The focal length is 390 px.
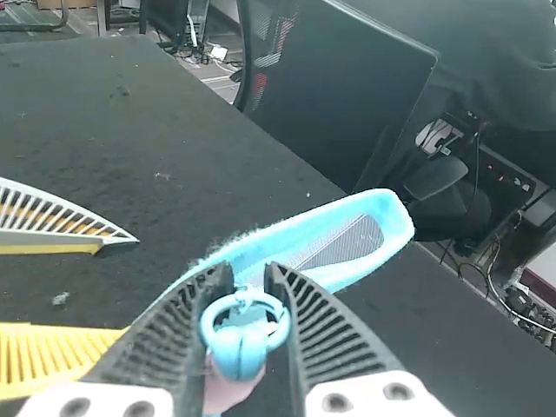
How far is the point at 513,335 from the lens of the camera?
42.9 cm

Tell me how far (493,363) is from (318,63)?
0.510m

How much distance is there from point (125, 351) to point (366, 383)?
51 mm

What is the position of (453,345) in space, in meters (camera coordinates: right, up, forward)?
(0.181, -0.141, 0.398)

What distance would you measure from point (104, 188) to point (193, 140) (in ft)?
0.445

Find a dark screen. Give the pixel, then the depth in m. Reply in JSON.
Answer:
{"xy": [347, 95], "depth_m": 0.666}

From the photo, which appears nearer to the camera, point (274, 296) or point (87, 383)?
point (87, 383)

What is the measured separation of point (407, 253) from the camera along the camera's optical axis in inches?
18.52

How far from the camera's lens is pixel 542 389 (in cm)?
39.1

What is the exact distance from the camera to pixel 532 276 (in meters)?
1.458

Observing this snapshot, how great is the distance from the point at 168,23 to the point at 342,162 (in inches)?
51.95

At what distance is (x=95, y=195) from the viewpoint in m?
0.398

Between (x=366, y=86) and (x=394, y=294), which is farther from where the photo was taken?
(x=366, y=86)

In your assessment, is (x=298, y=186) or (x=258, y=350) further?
(x=298, y=186)

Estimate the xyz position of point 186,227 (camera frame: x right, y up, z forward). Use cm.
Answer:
(-8.9, -2.3, 40.3)

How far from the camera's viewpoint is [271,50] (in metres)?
0.734

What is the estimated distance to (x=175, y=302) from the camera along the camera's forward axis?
10.5 cm

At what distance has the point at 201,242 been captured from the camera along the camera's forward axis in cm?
39.5
